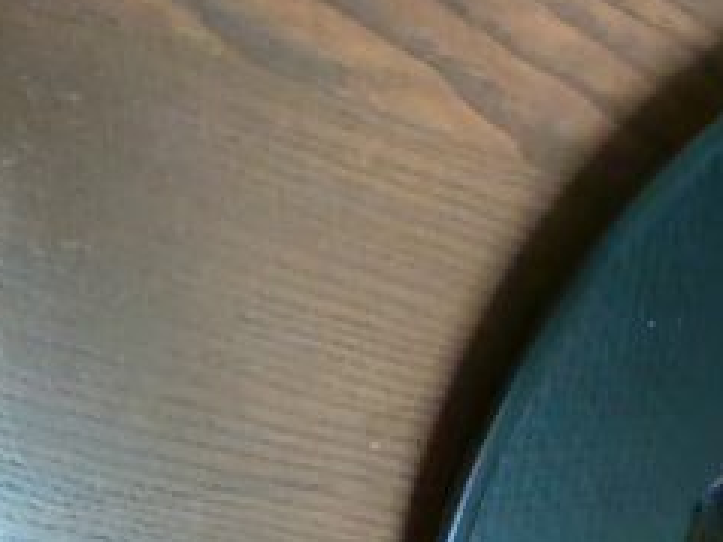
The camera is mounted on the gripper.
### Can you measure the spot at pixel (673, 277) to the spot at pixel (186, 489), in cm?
Roughly 14.8 cm in a straight line.

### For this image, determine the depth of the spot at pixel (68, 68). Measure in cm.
Estimated at 20.6 cm.

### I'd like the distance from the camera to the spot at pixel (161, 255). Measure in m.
0.225 m from the camera.

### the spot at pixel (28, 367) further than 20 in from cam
No.

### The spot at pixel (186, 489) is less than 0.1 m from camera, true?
No.

